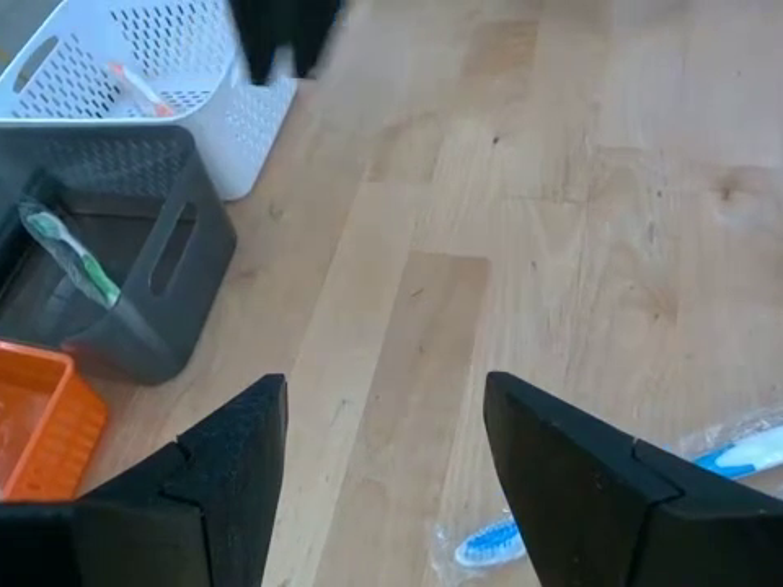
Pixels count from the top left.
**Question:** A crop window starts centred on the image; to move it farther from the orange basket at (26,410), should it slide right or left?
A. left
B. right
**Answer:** B

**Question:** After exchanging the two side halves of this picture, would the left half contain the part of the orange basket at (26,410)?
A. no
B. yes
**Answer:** A

